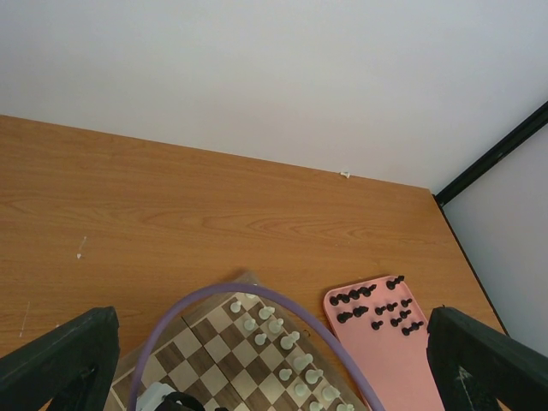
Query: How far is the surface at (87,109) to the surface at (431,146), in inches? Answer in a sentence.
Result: The distance separating the surface at (87,109) and the surface at (431,146) is roughly 31.4 inches.
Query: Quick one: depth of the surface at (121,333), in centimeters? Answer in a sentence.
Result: The z-distance from the camera to the surface at (121,333) is 47.0 centimeters.
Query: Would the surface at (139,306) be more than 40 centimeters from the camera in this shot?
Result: Yes
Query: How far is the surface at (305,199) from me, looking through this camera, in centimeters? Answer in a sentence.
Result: The surface at (305,199) appears at a camera distance of 78.1 centimeters.
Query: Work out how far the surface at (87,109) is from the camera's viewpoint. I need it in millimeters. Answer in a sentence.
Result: From the lens, the surface at (87,109) is about 632 millimeters away.
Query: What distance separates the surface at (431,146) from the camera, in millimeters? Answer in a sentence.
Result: The surface at (431,146) has a depth from the camera of 858 millimeters.
